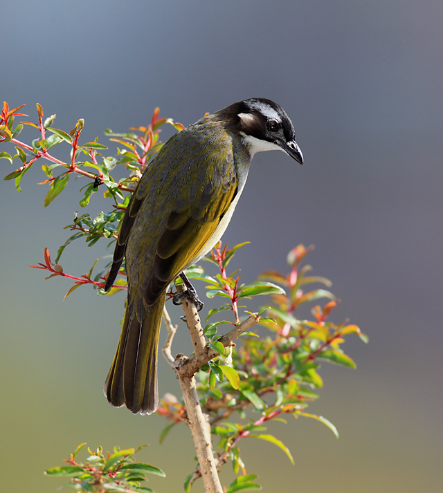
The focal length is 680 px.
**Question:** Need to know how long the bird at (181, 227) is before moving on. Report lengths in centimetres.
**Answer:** 18.0 cm

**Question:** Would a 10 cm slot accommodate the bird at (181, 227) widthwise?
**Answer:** Yes

